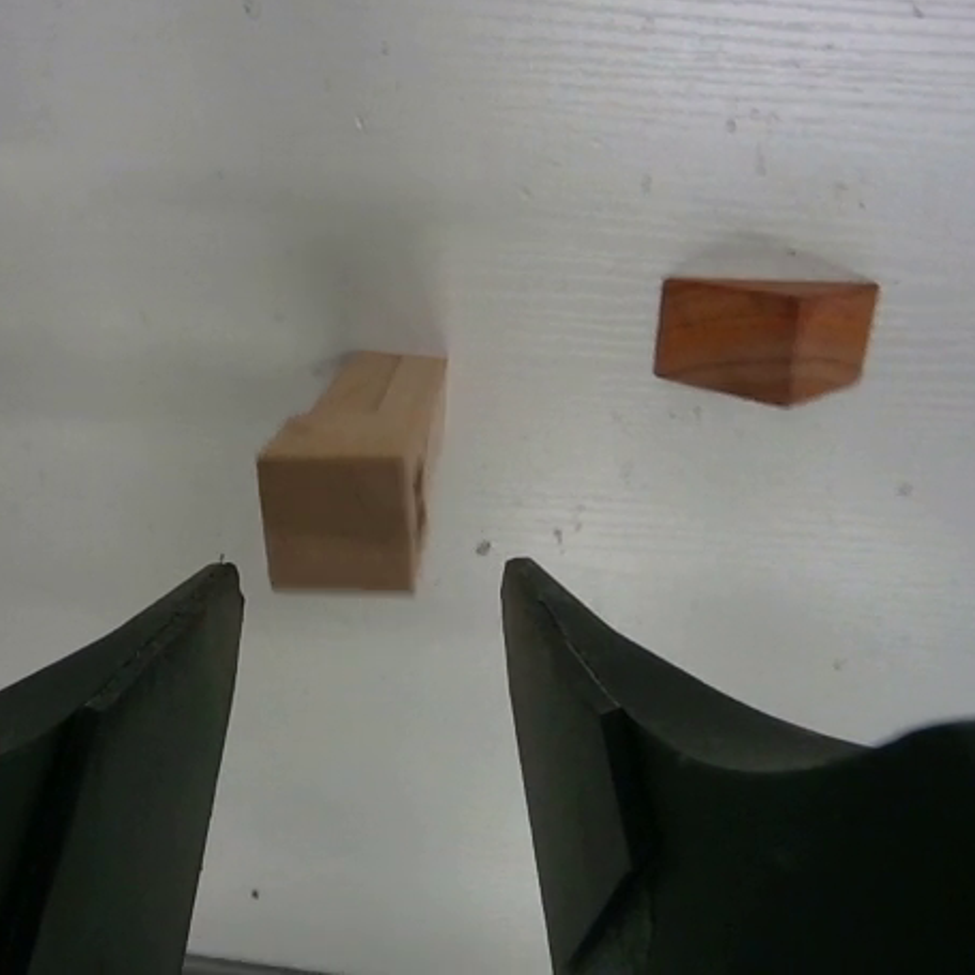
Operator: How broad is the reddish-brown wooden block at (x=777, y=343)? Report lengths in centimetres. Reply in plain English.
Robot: To grasp the reddish-brown wooden block at (x=777, y=343), the gripper must open about 3.2 cm.
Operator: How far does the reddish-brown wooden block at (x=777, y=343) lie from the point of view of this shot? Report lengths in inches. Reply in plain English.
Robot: Seen from the camera, the reddish-brown wooden block at (x=777, y=343) lies at a depth of 8.6 in.
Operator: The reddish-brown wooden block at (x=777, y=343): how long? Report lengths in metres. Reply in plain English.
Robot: The longest visible dimension of the reddish-brown wooden block at (x=777, y=343) is 0.058 m.
